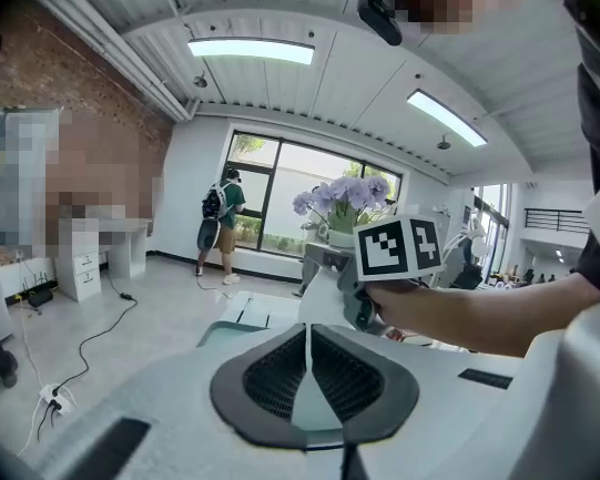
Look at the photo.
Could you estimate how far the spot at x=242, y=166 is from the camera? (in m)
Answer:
2.86 m, roughly.
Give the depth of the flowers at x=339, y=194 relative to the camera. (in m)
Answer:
0.25 m.
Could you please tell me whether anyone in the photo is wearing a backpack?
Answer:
Yes, someone is.
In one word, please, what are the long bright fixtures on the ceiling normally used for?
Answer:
Lighting
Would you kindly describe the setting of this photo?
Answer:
It is a bright indoor room, like a workshop or office, with a brick wall and large windows.
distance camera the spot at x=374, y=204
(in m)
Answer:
That's 0.25 m.
